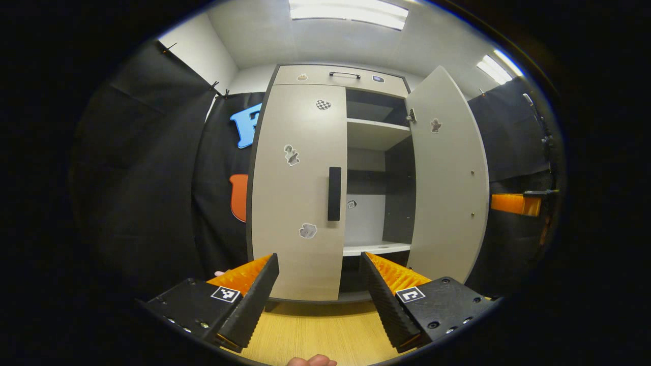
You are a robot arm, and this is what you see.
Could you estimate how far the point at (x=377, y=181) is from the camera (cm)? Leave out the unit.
73.9
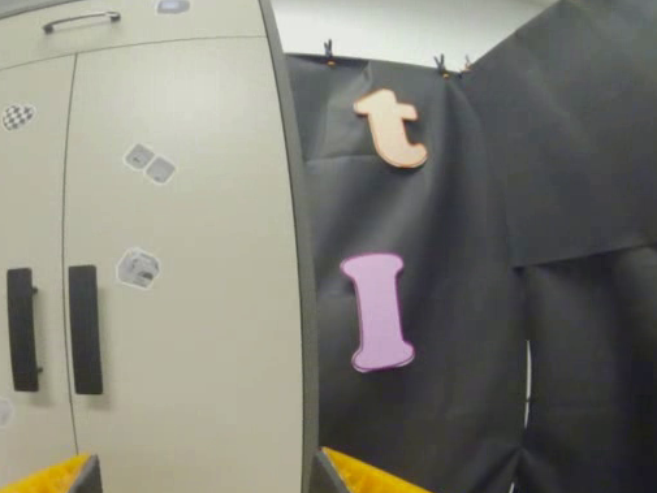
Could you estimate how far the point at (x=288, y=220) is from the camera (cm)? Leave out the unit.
44.0
